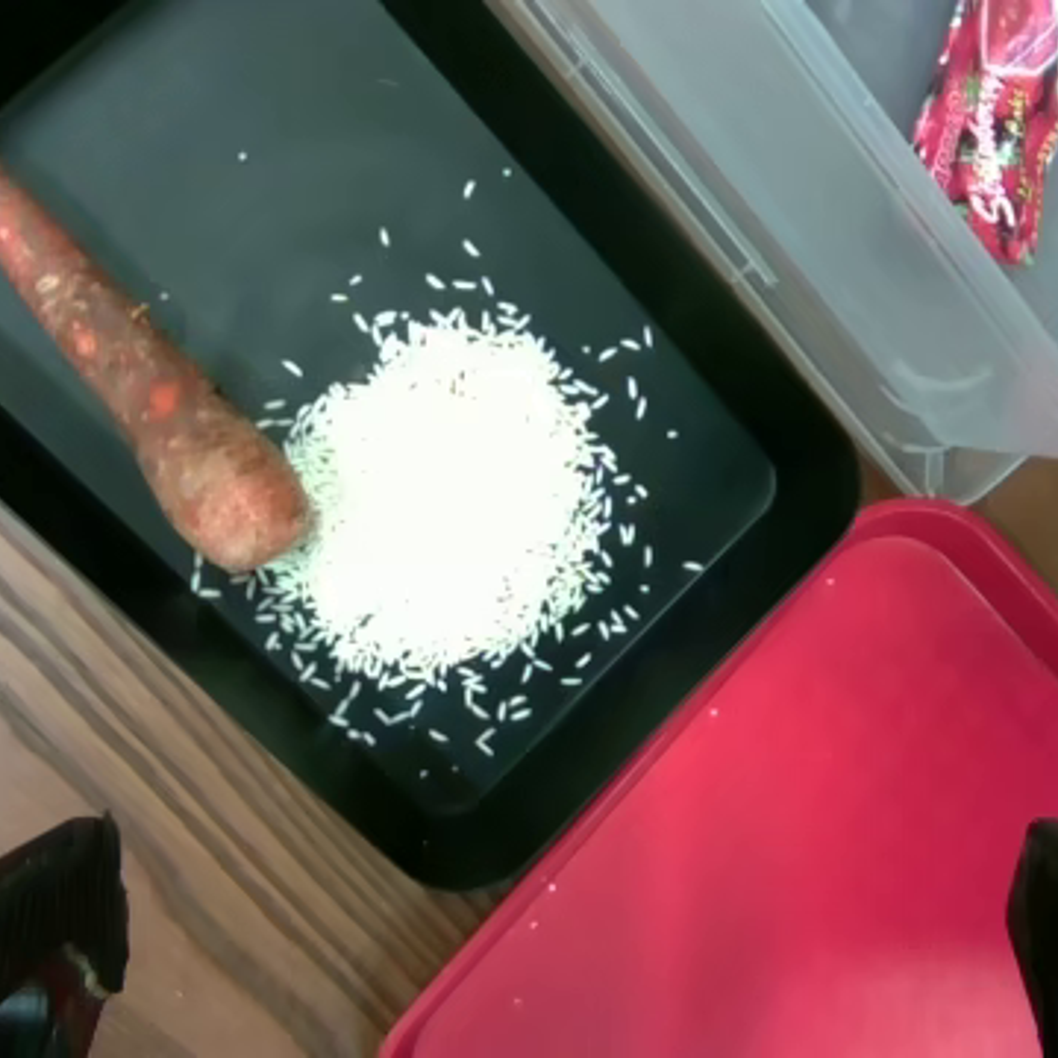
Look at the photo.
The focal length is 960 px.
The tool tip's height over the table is 0.217 metres.
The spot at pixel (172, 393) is 0.027 metres above the table.
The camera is 0.308 metres above the table.
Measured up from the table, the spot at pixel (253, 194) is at 0.000 metres.
